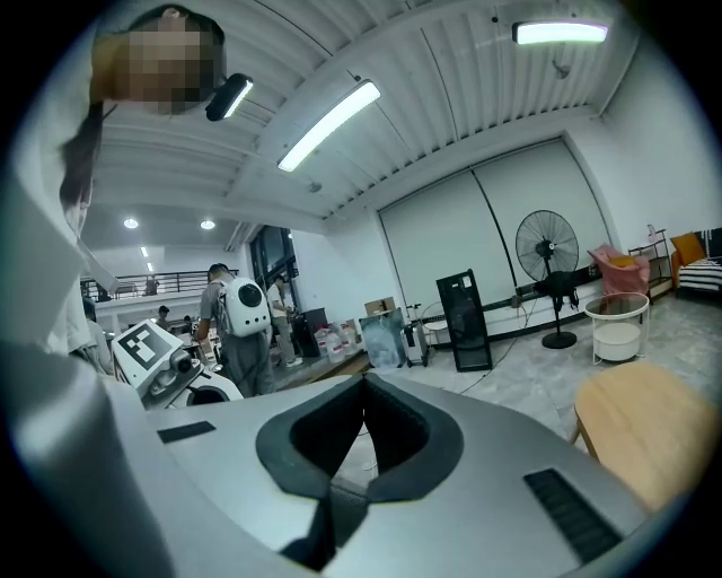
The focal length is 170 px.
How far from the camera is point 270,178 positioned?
1936mm

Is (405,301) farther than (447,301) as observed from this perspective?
Yes

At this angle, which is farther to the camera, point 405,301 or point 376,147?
point 405,301

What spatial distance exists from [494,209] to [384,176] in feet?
6.209

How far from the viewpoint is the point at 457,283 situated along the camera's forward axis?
1619mm

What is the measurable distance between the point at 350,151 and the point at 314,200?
1140mm

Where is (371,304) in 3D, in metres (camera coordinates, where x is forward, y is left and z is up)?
(3.053, -0.137, -0.238)

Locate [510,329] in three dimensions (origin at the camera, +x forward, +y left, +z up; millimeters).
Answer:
(1913, -2051, -531)

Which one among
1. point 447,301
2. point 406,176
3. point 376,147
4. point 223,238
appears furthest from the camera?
point 223,238

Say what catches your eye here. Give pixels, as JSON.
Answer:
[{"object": "white backpack", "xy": [243, 311]}]

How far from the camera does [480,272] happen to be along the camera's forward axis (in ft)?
7.607

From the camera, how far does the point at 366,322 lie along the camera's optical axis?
2584mm

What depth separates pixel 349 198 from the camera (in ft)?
9.912

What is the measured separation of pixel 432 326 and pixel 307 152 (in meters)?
2.596

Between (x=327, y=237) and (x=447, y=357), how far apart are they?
10.619 feet

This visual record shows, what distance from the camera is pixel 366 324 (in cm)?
258.9

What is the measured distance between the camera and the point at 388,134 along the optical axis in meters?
1.761

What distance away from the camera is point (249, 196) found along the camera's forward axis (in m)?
2.090
